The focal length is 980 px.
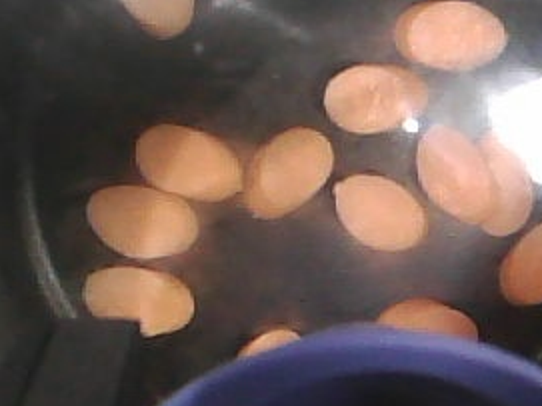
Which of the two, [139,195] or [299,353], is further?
[139,195]

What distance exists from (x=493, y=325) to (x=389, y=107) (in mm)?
64

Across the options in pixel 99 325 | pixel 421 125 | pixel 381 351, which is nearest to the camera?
pixel 381 351

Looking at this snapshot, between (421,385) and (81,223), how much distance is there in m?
0.17

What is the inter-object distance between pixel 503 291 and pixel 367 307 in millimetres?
36

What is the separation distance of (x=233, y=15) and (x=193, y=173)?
4.0 cm

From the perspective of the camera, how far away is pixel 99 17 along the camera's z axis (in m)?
0.24

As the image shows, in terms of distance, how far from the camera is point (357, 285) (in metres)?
0.25

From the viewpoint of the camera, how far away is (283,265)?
251mm

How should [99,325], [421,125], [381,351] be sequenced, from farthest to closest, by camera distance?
[421,125]
[99,325]
[381,351]

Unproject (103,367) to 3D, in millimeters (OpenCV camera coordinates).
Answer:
(-17, 16, 101)

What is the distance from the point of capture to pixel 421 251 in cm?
25.0

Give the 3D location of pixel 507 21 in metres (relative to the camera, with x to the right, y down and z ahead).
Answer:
(0.058, -0.045, 0.236)

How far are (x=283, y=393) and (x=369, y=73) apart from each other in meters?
0.16

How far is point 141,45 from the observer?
0.24m

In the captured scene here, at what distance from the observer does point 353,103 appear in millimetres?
240

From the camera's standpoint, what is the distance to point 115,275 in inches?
9.79

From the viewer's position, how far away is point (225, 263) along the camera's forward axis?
251mm

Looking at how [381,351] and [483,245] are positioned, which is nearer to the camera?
[381,351]

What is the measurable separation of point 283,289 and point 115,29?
3.01 inches

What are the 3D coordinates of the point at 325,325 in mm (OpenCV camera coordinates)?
(14, 31, 253)

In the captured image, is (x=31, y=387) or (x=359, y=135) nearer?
(x=31, y=387)

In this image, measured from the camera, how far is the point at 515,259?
0.818 ft
